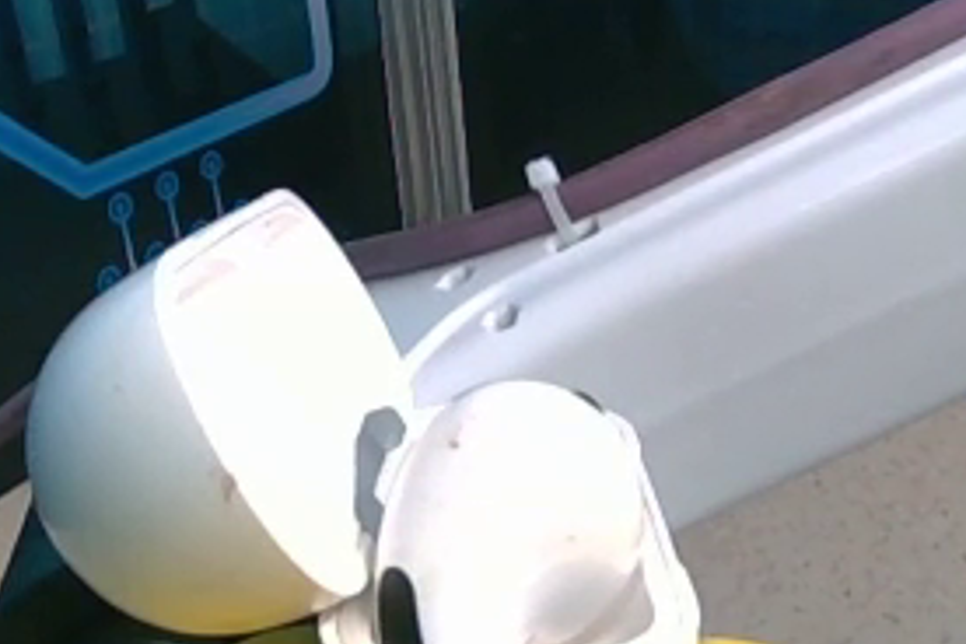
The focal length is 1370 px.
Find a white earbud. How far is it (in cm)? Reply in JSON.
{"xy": [512, 526], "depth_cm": 7.5}
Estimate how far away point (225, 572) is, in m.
0.075
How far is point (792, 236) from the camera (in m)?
0.211
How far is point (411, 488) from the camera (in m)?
0.077
